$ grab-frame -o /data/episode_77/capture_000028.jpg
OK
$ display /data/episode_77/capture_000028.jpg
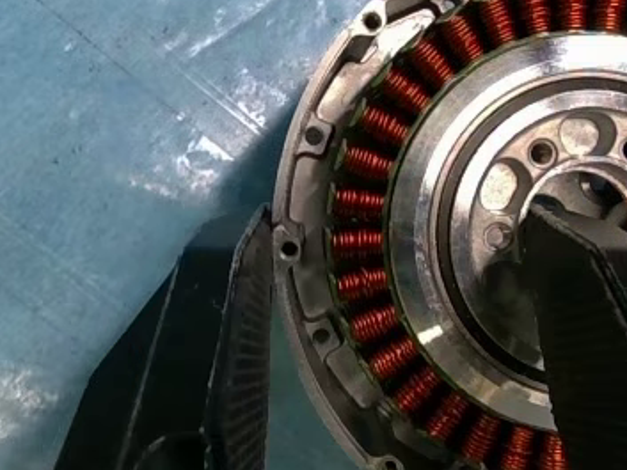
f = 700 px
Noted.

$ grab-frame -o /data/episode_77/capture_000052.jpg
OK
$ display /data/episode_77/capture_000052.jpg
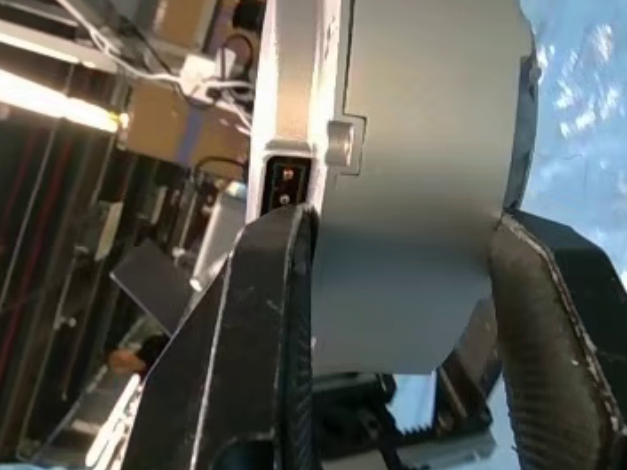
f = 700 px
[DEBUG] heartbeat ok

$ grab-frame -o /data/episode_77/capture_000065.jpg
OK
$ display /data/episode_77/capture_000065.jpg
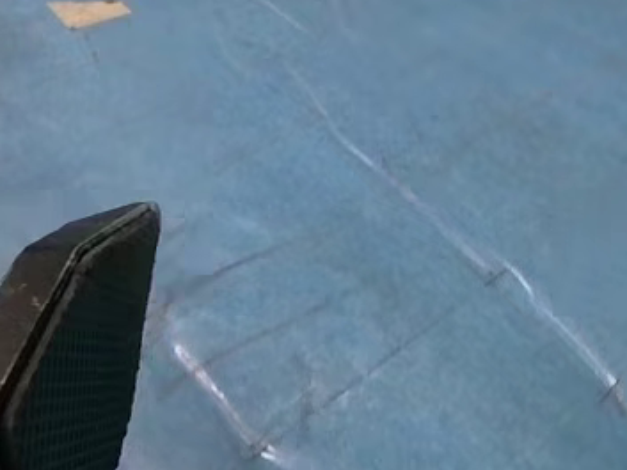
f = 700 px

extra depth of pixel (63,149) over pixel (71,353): 140 millimeters
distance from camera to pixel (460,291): 174 millimeters
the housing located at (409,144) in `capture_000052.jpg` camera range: 93 millimeters
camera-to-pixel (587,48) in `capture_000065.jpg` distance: 241 millimeters
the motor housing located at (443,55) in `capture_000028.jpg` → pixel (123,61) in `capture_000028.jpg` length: 55 millimeters
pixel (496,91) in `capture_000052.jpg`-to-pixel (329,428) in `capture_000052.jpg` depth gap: 105 millimeters
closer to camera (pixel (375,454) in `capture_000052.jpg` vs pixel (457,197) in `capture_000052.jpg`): pixel (457,197) in `capture_000052.jpg`
